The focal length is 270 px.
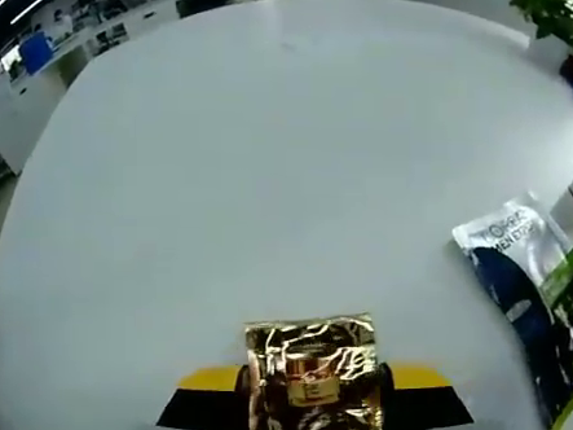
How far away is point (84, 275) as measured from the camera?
0.154 meters

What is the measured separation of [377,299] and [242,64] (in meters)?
0.319

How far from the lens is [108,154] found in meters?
0.231

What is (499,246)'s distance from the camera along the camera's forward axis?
13.9 cm

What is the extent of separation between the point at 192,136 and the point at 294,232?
0.445ft

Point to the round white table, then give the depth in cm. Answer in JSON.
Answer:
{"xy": [254, 165], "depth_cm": 19.5}

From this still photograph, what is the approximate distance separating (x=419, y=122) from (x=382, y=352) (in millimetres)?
200

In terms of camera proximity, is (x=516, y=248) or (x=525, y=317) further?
(x=516, y=248)

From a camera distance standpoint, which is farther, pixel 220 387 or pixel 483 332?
pixel 483 332

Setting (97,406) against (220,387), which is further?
(97,406)

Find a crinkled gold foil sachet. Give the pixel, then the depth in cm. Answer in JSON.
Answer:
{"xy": [313, 378], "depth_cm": 10.5}

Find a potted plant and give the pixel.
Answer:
[563, 14]

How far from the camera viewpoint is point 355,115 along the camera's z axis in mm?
225

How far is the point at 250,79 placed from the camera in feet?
0.924

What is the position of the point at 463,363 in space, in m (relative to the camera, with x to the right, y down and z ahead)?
(0.092, 0.075, 0.105)

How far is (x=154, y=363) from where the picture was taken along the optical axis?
119 millimetres

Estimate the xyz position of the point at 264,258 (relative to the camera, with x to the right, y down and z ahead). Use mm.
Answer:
(-12, 24, 151)

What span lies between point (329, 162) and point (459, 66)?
337 mm

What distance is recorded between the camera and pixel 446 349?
4.38 inches

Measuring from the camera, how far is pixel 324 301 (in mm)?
134
